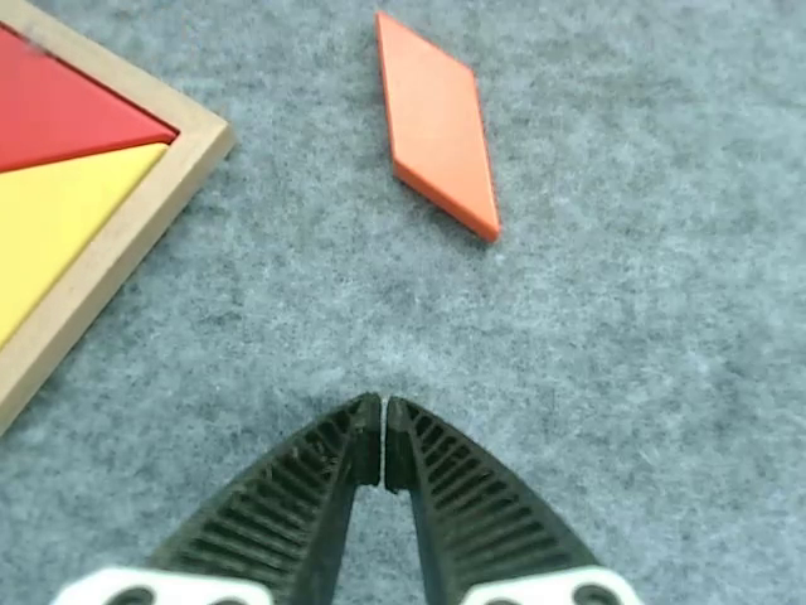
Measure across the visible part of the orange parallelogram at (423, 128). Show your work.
True size ≈ 2.6 cm
Endpoints: (388, 135), (481, 118)
Apparent size = √((481 - 388)² + (135 - 118)²) = 95 px
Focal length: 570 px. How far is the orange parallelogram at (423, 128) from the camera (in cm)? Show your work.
Depth = focal length × true size / apparent size = 570 × 2.6 / 95 = 15.6 cm
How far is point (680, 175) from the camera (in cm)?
15.9
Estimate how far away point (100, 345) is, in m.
0.15
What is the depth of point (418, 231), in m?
0.16
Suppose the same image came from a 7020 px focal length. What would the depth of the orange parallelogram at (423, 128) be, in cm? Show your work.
Depth = focal length × true size / apparent size = 7020 × 2.6 / 95 = 192.1 cm
